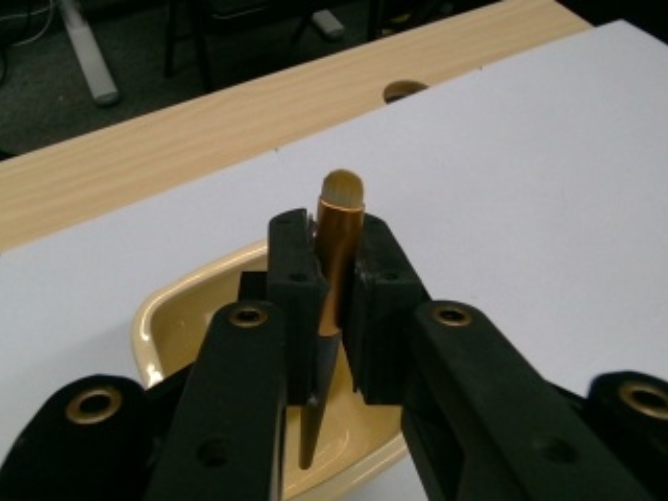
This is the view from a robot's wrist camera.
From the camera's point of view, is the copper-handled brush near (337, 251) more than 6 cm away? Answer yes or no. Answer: Yes
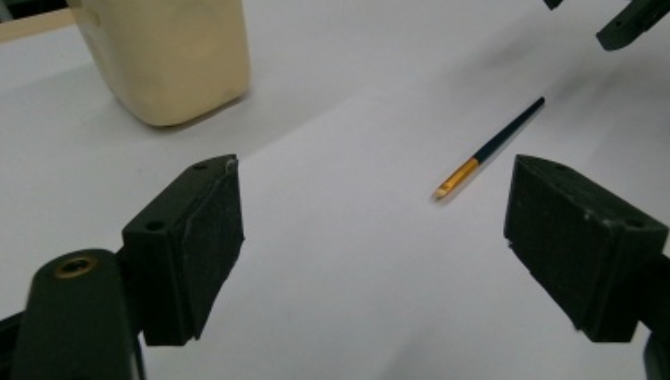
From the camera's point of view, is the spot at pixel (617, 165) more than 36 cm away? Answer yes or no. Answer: No
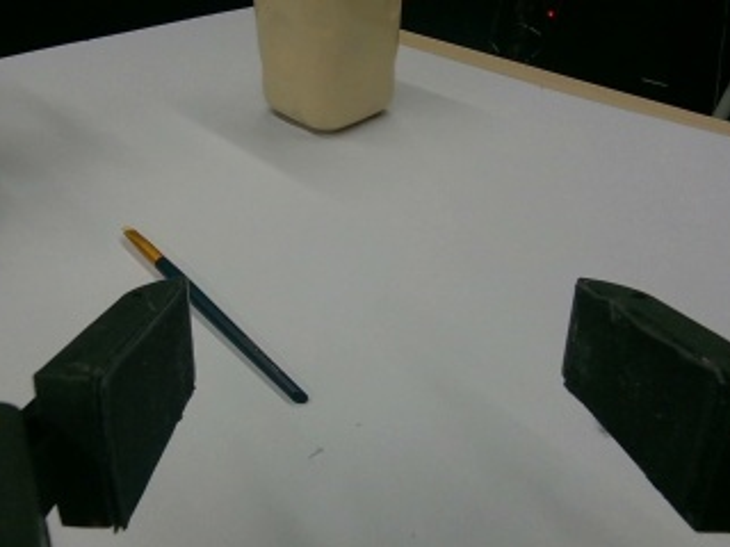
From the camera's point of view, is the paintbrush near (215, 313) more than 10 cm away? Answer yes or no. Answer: Yes
